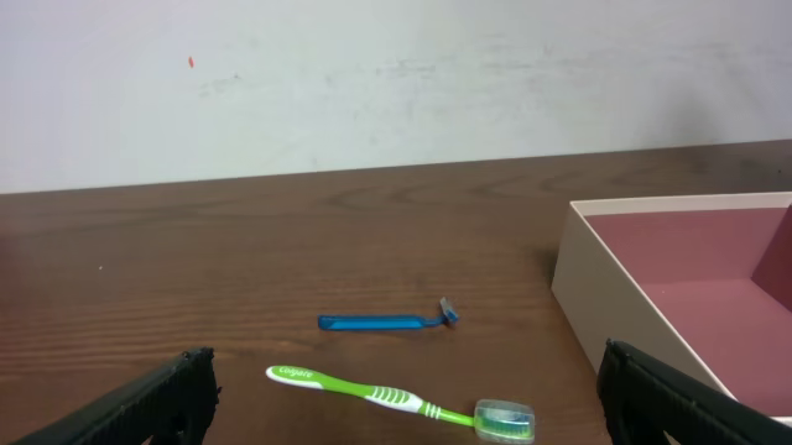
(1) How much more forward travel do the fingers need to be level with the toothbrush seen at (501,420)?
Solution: Around 9.7 centimetres forward.
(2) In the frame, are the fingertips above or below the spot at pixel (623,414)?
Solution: The fingertips appear above the spot at pixel (623,414) in the frame.
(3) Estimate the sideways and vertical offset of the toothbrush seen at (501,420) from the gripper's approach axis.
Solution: You'd move 6.4 centimetres to the right and 14.6 centimetres down.
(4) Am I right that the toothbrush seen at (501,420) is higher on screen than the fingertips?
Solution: No.
